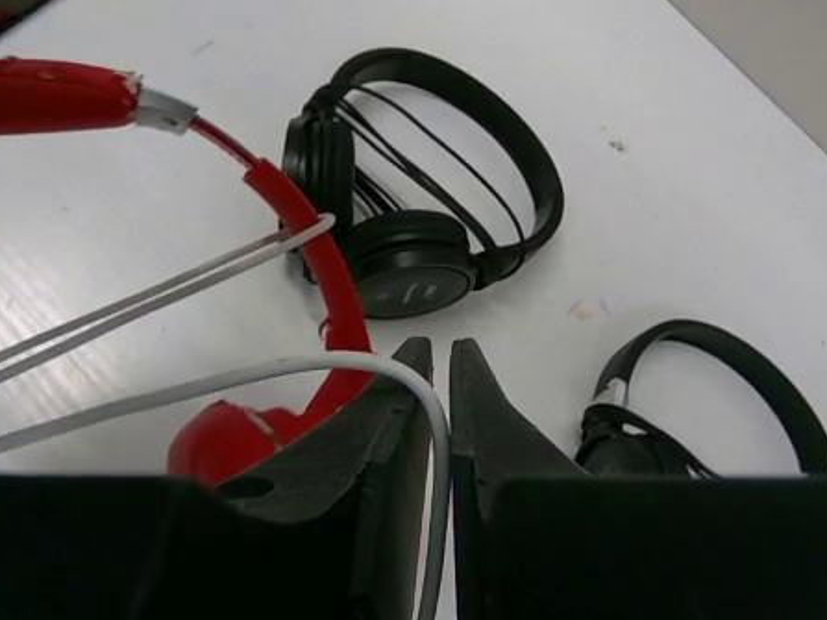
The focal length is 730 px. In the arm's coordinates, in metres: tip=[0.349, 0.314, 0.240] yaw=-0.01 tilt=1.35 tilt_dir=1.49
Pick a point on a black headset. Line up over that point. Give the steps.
Black headset: pixel (411, 258)
Where the gripper would land: (317, 504)
Gap right in the picture ~ 0.026 m
Gap up in the picture ~ 0.101 m
Picture right, in the arm's axes = (cos(yaw), sin(yaw)) = (cos(-0.01), sin(-0.01)) = (1.000, -0.010)
Picture up, in the arm's axes = (-sin(yaw), cos(yaw)) = (0.010, 1.000)
Move = gap right * picture right + gap up * picture up = 0.026 * (1.000, -0.010) + 0.101 * (0.010, 1.000) = (0.027, 0.101) m
New position = tip + move = (0.349, 0.314) + (0.027, 0.101) = (0.376, 0.415) m
Length of the move = sqrt(0.027**2 + 0.101**2) = 0.105 m
Lined up already (within 0.02 m)? 0.105 >= 0.02, so no
